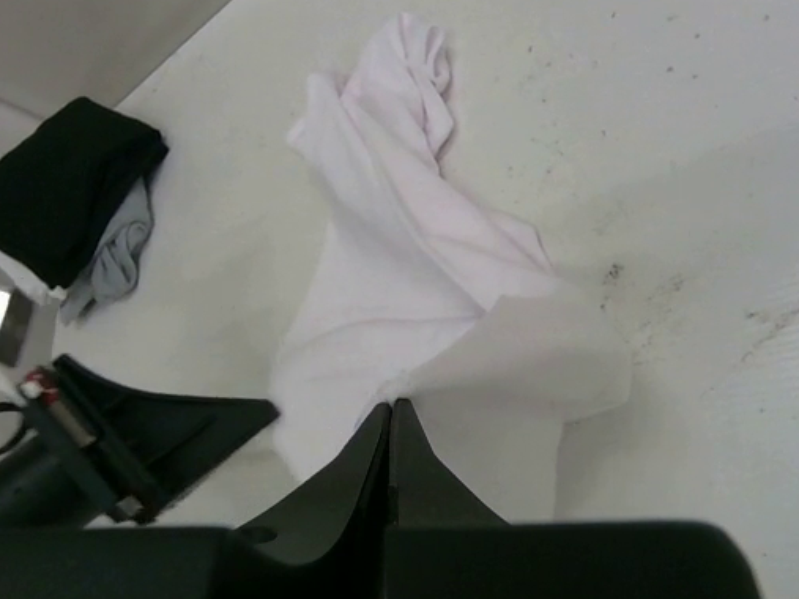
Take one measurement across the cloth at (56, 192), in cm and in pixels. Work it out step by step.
Actual span ≈ 19.5 cm
Edge pixels: (11, 257), (114, 112)
Span in pixels = sqrt((114 - 11)^2 + (257 - 112)^2) = 178 px
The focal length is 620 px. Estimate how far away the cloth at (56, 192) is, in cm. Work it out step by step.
Depth = focal length * actual span / span in pixels = 620 * 19.5 / 178 = 67.9 cm
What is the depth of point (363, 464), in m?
0.104
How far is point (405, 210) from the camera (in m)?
0.373
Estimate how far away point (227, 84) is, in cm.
61.8
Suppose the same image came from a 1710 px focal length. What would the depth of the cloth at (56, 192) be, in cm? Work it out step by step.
Depth = focal length * actual span / span in pixels = 1710 * 19.5 / 178 = 187.3 cm
